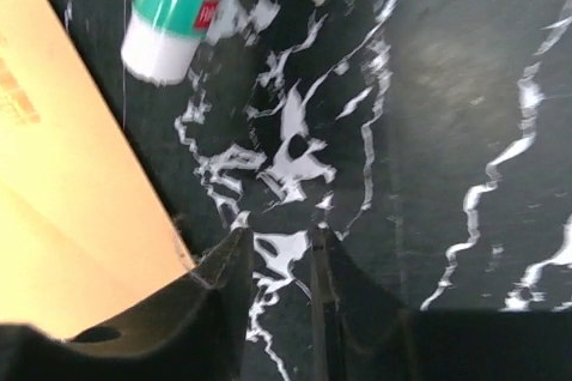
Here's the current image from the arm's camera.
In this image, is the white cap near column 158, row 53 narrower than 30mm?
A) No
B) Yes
B)
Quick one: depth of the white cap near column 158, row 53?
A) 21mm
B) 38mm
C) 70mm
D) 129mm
D)
